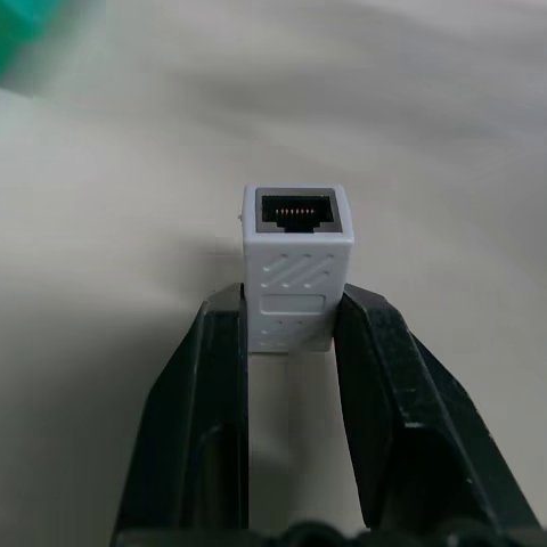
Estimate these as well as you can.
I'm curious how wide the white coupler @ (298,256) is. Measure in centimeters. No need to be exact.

2 cm.

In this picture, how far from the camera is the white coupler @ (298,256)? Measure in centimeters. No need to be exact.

8 cm.

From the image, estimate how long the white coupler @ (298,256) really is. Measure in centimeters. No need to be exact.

4 cm.

